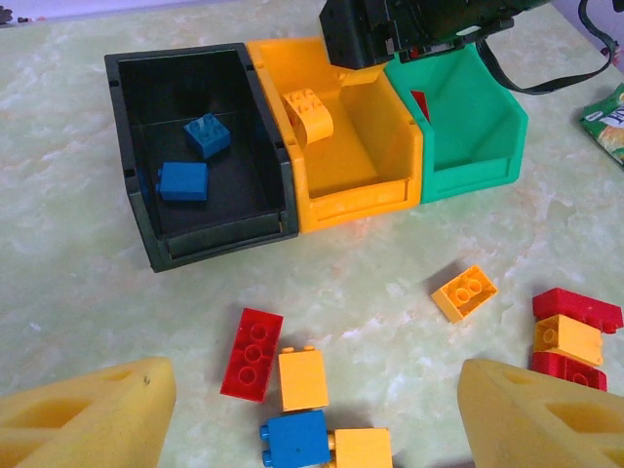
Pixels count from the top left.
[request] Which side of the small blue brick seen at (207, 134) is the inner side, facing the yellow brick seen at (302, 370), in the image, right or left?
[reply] right
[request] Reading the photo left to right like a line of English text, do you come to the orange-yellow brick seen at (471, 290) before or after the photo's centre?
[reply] after
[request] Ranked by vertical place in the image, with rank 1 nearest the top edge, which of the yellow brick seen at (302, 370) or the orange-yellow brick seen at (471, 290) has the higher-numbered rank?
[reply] the yellow brick
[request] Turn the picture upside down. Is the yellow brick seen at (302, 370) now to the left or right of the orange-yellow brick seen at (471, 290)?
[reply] right
